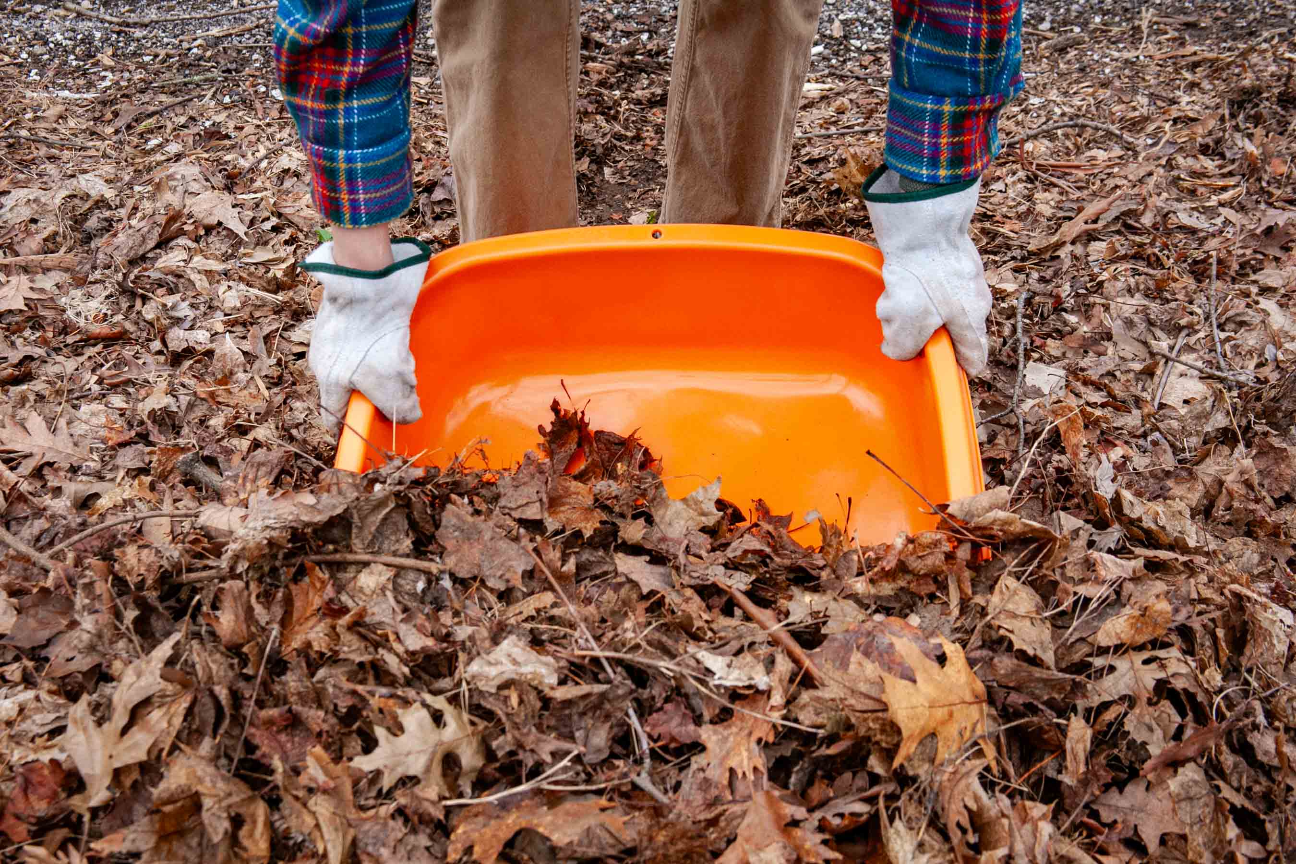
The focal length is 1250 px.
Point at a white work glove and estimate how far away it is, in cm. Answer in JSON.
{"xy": [928, 267], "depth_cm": 83.6}
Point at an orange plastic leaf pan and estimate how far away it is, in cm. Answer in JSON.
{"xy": [689, 369], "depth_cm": 95.5}
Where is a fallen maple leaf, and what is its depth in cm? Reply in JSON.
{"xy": [113, 735], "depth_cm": 62.1}
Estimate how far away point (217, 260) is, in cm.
110.6
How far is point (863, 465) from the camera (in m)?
0.895
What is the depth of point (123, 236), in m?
1.107
